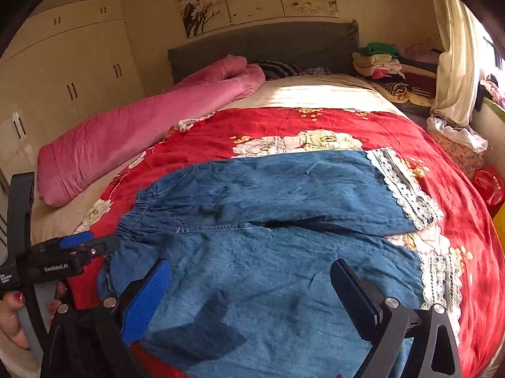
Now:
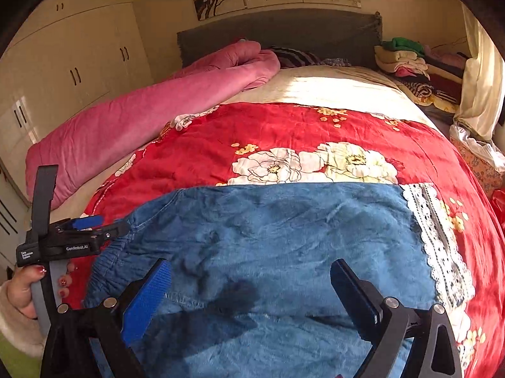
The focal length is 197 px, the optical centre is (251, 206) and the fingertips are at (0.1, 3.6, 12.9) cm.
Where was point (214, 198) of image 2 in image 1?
[221, 167]
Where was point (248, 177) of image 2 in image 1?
[246, 155]
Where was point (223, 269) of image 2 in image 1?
[235, 202]
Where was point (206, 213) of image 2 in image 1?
[217, 175]
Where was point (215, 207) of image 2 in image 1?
[223, 171]
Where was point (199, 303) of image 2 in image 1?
[216, 227]
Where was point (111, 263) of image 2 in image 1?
[136, 219]
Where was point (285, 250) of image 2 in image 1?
[278, 192]
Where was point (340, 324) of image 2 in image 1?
[326, 229]
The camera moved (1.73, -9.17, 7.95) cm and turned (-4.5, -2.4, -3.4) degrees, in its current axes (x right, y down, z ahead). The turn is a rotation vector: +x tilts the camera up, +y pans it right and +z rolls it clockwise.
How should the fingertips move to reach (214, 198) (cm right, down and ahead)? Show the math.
Same point in image 1: (221, 167)
Lens distortion: small
With the camera's turn undone = (221, 167) rotated by (4.5, 2.4, 3.4) degrees = (232, 149)
Parallax in y = 149 − 198 = -49 px
Pixels from centre = 149 − 206 = -57 px
Depth = (focal length × move down − pixels from centre × move ahead) / parallax = (197 × (-9.17) − (-57) × 7.95) / (-49) = (-1806.49 − (-453.15)) / (-49) = -1353.34 / (-49) = 27.6 cm
Right of the camera ≈ -5.4 cm
Down from the camera ≈ -1.1 cm
Offset = (right, down, depth) − fingertips = (-5.4, -1.1, 27.6) − (0.1, 3.6, 12.9) = (-5.5, -4.7, 14.7) cm
If I closed now, would that point be between the fingertips? no
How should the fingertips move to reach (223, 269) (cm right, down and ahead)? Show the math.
Same point in image 1: (235, 202)
Lens distortion: small
With the camera's turn undone = (235, 202) rotated by (4.5, 2.4, 3.4) degrees = (244, 186)
Parallax in y = 186 − 269 = -83 px
Pixels from centre = 186 − 206 = -20 px
Depth = (focal length × move down − pixels from centre × move ahead) / parallax = (197 × (-9.17) − (-20) × 7.95) / (-83) = (-1806.49 − (-159)) / (-83) = -1647.49 / (-83) = 19.8 cm
Right of the camera ≈ -3.0 cm
Down from the camera ≈ 6.7 cm
Offset = (right, down, depth) − fingertips = (-3.0, 6.7, 19.8) − (0.1, 3.6, 12.9) = (-3.1, 3.1, 6.9) cm
If I closed now, would that point be between the fingertips? no
